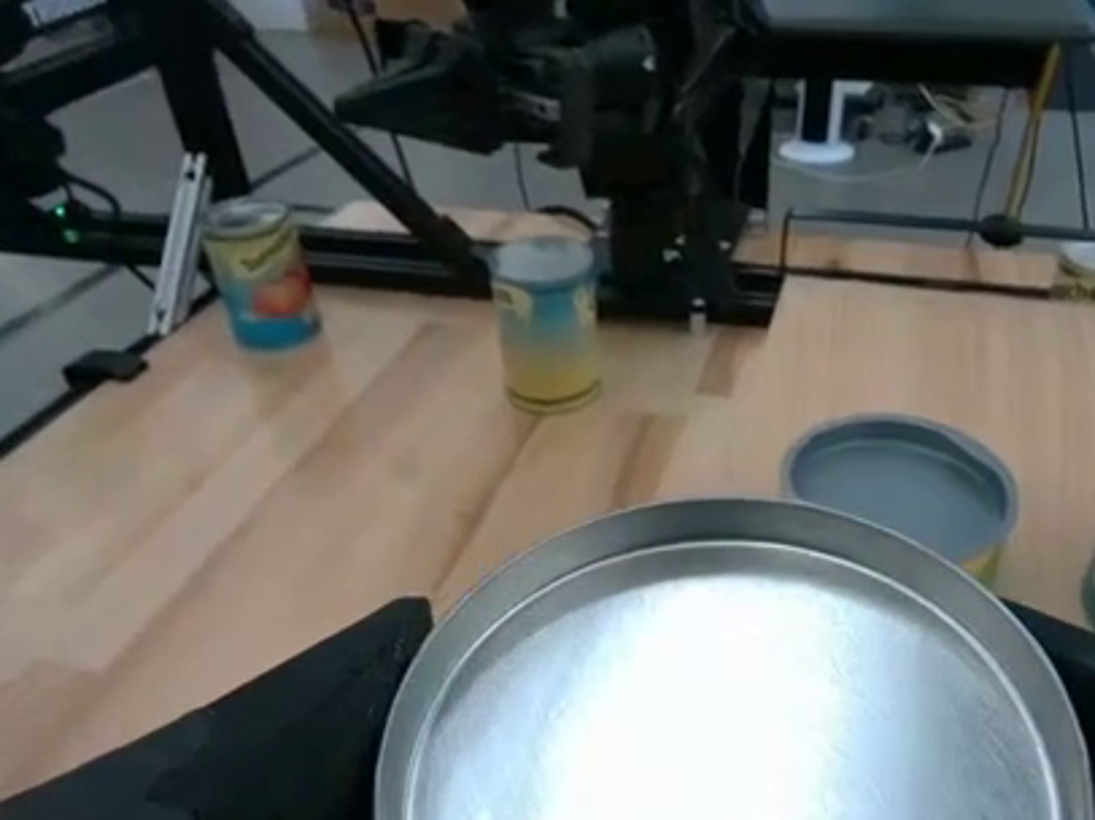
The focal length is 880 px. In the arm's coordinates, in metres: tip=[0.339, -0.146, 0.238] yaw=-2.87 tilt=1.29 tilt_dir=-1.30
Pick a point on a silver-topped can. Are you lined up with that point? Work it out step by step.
Silver-topped can: at (734, 732)
Where the gripper would land if it went straight down: (717, 629)
Error right in the picture ≈ 0.000 m
Error up in the picture ≈ -0.019 m
Picture right, in the arm's axes = (cos(yaw), sin(yaw)) = (cos(-2.87), sin(-2.87)) = (-0.963, -0.268)
Picture up, in the arm's axes = (-sin(yaw), cos(yaw)) = (0.268, -0.963)
Move = error right · picture right + error up · picture up = 0.000 · (-0.963, -0.268) + (-0.019) · (0.268, -0.963) = (-0.005, 0.018) m
Goal = tip + move = (0.339, -0.146) + (-0.005, 0.018) = (0.334, -0.128) m
Distance to move = √((-0.005)² + 0.018²) = 0.019 m
Lined up (within 0.02 m)? 0.019 < 0.02, so yes
